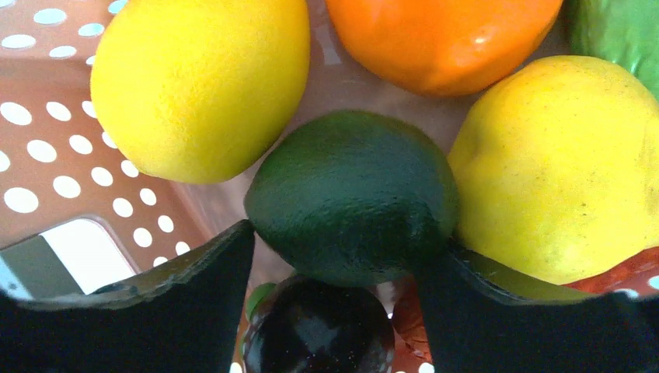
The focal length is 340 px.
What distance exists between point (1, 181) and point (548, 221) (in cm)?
16.2

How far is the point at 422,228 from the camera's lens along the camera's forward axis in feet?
0.30

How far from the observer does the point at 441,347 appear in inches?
4.13

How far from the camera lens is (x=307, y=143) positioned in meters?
0.10

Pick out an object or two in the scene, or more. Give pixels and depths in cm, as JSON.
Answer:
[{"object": "dark green fruit", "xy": [353, 194], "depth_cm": 9.2}]

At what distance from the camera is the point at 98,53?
10.6 centimetres

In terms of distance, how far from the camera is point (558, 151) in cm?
9.1

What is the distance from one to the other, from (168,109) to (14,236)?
0.06 meters

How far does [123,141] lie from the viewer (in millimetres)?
110

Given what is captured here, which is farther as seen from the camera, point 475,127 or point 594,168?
point 475,127

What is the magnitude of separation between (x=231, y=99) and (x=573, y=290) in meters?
0.10

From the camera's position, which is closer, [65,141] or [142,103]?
[142,103]

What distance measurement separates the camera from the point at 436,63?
0.11 metres

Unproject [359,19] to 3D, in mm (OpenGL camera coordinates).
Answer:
(9, 53, -105)

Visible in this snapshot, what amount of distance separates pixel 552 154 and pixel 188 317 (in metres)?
0.10

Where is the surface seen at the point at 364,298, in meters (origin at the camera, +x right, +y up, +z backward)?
(0.012, -0.043, -0.130)

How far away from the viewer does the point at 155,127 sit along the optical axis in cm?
10.4
